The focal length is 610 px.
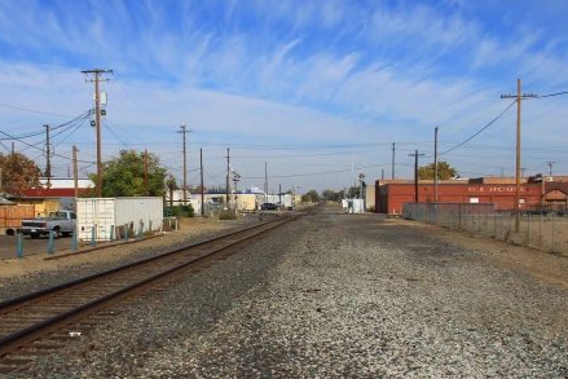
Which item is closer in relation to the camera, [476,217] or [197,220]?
[476,217]

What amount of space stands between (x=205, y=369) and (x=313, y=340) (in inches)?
79.6

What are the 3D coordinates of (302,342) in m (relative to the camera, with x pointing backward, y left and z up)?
(-8.15, -0.24, -2.06)

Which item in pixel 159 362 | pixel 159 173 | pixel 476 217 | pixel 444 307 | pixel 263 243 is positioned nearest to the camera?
pixel 159 362

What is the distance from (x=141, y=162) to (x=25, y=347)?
2539 inches

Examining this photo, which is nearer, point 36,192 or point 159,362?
point 159,362

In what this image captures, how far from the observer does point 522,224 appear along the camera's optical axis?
50.5m

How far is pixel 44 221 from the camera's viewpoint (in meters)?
35.2

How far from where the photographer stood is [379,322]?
31.3ft

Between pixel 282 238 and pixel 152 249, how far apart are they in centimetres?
803

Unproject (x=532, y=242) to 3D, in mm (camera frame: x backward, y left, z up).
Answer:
(-29958, -11858, -2581)

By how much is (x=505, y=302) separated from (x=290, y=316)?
184 inches

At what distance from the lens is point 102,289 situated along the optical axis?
43.1 ft

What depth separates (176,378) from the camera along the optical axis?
6325 millimetres

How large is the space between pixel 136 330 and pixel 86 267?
34.8ft

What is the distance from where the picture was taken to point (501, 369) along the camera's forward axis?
7.00 metres

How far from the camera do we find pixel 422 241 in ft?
103

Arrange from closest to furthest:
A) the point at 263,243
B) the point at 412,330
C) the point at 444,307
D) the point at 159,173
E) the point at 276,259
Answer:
the point at 412,330 < the point at 444,307 < the point at 276,259 < the point at 263,243 < the point at 159,173

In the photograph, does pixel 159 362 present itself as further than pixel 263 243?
No

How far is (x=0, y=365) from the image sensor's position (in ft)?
22.3

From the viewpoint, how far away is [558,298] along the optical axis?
42.3ft

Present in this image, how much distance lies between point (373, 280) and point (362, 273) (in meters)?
1.39

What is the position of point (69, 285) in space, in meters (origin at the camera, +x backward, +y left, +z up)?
(-13.28, 4.83, -2.15)
